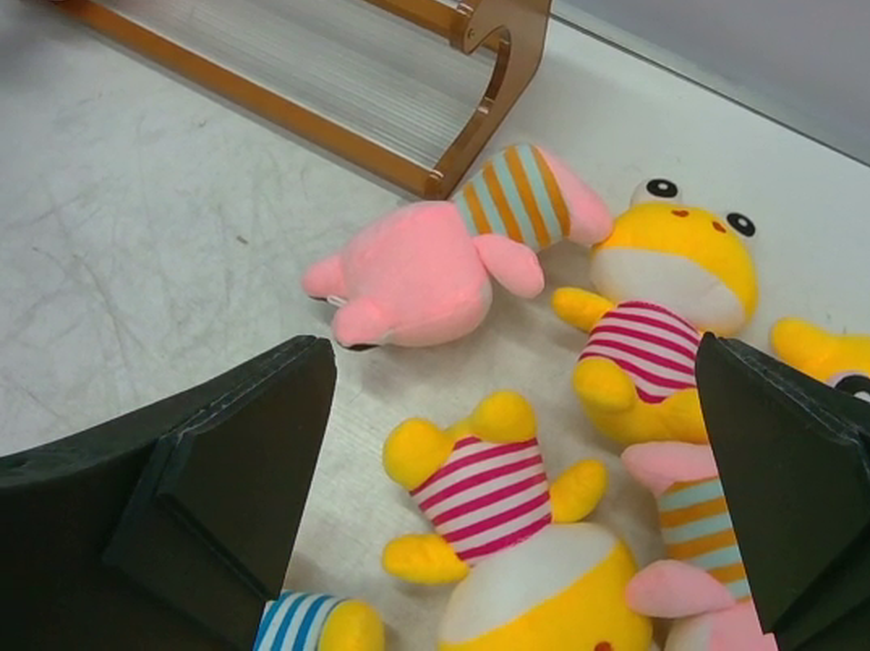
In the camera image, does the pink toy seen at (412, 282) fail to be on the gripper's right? yes
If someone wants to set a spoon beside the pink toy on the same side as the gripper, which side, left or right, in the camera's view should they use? right
